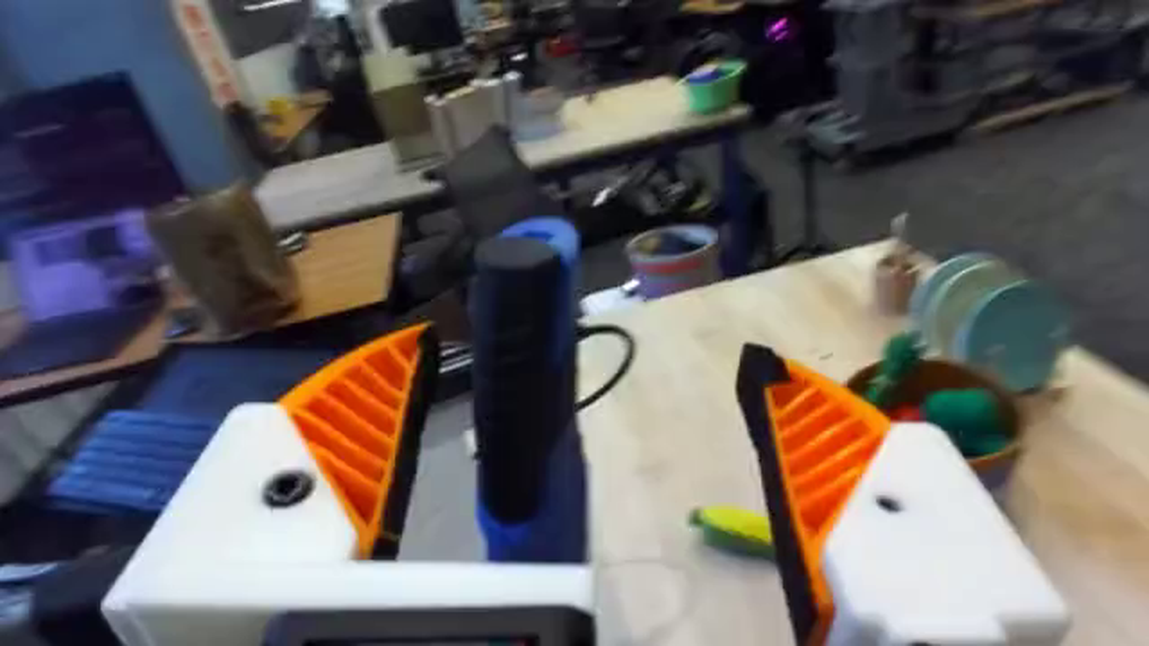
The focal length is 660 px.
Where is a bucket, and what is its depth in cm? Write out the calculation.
Location: (672, 252)
Endpoints: (633, 269), (718, 246)
Size in pixels = √((718 - 633)² + (269 - 246)²) = 88 px
Actual size ≈ 15.0 cm
Distance = focal length × actual size / size in pixels = 660 × 15.0 / 88 = 112.5 cm
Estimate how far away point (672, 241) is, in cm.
118.0
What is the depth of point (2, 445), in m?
1.940
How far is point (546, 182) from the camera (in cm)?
225.2
